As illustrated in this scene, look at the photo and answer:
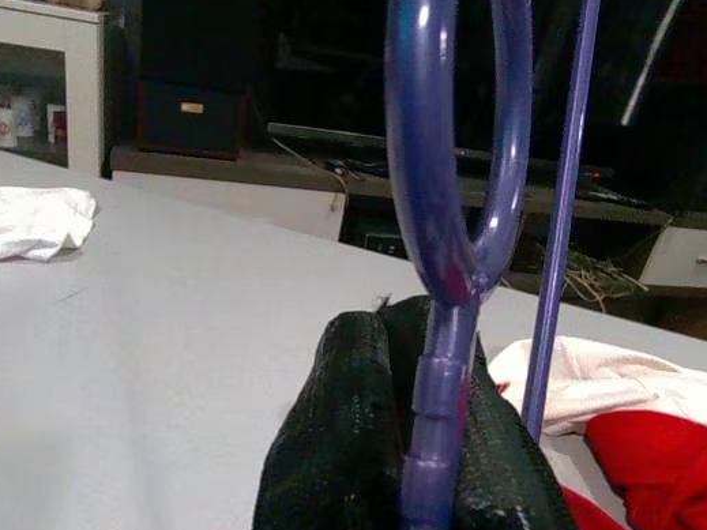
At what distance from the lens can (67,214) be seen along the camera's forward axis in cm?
56.1

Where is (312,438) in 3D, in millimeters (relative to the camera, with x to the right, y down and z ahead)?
(-5, 21, 65)

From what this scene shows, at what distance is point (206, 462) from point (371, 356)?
0.862 ft

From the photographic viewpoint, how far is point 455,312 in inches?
2.43

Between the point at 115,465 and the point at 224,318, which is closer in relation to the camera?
the point at 115,465

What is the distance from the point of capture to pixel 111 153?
4.020ft

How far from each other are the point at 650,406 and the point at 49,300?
45.5 cm

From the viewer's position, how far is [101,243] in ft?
1.826

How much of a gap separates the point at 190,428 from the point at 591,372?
0.303m

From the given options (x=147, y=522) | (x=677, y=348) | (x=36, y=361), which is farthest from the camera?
(x=677, y=348)

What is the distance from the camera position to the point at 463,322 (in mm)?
62

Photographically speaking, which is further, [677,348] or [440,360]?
[677,348]

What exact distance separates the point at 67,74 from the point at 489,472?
127.7 cm

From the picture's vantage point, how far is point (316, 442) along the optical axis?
64mm

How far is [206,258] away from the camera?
0.567m

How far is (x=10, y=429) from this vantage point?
0.299m

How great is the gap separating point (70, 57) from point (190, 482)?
1.087 meters

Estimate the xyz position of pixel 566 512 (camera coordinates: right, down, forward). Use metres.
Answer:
(0.023, 0.027, 0.061)

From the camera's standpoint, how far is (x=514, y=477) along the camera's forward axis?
0.200 feet

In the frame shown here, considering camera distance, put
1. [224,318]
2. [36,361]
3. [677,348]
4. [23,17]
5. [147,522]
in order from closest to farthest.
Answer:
[147,522]
[36,361]
[224,318]
[677,348]
[23,17]

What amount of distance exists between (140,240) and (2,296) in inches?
6.61

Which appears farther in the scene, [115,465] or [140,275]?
[140,275]

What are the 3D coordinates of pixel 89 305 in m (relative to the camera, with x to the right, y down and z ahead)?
(-0.215, 0.033, 0.438)
